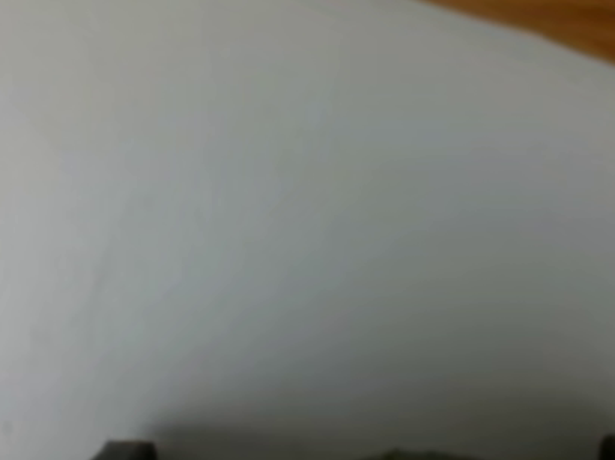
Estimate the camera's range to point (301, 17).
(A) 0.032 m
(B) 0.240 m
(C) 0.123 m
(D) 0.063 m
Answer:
(C)
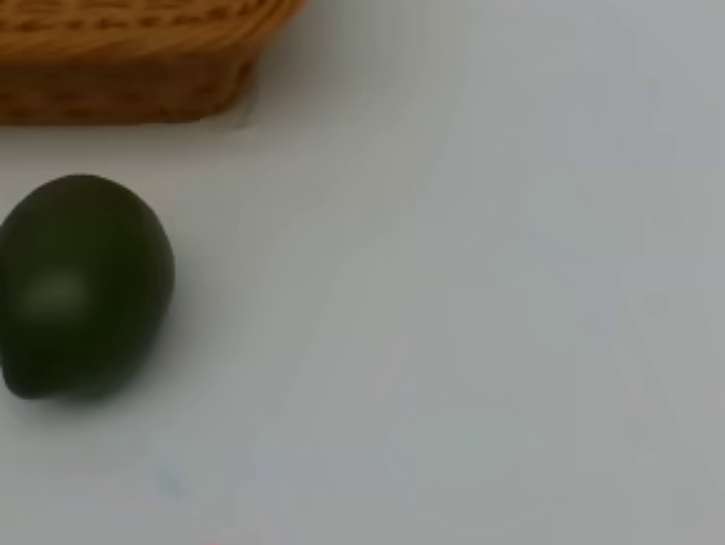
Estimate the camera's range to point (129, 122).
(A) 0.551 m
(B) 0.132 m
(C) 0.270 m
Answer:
(A)
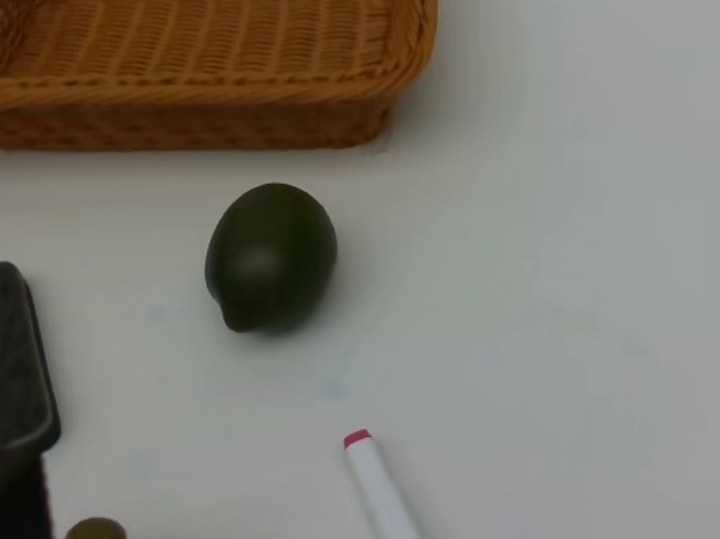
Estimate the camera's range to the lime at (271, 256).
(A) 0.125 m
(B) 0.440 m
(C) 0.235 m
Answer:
(B)
